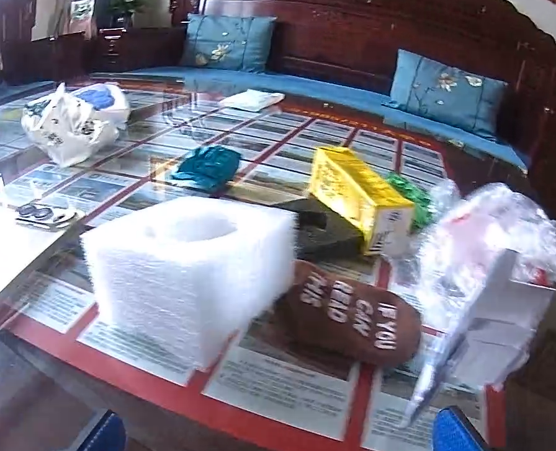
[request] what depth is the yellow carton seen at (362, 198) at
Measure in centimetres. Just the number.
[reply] 29
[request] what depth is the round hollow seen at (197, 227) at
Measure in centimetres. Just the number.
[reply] 19
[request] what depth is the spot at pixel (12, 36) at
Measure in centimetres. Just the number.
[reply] 155
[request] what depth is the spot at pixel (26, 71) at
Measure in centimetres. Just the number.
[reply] 154
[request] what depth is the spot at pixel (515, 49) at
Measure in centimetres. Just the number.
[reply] 138
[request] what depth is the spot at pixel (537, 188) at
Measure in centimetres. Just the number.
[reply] 109
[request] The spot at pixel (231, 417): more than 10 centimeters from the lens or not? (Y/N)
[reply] Y.
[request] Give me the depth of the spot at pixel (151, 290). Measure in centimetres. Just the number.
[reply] 16
